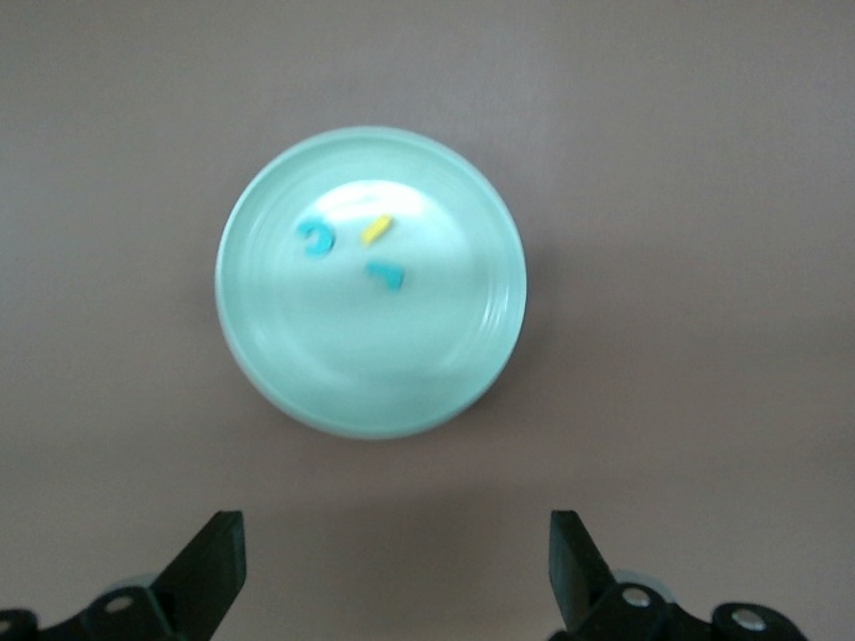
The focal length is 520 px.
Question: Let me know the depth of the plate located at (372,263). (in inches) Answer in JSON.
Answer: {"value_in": 13.5}

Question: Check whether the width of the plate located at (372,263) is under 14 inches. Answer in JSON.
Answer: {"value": true}

